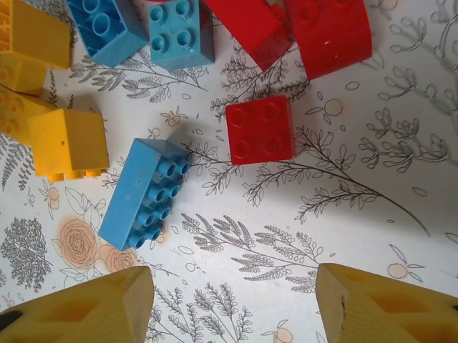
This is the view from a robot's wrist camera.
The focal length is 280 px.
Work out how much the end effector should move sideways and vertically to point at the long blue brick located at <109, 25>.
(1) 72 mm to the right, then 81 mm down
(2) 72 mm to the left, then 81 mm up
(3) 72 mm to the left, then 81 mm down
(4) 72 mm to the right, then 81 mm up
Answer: (2) 72 mm to the left, then 81 mm up
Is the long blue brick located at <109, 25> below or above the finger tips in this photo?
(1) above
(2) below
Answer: (1) above
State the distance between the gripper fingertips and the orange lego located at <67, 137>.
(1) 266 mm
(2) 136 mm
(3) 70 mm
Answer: (2) 136 mm
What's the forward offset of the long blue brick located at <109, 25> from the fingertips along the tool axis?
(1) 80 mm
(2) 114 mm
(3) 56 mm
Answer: (2) 114 mm
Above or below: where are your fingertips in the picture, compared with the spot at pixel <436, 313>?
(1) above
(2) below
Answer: (1) above
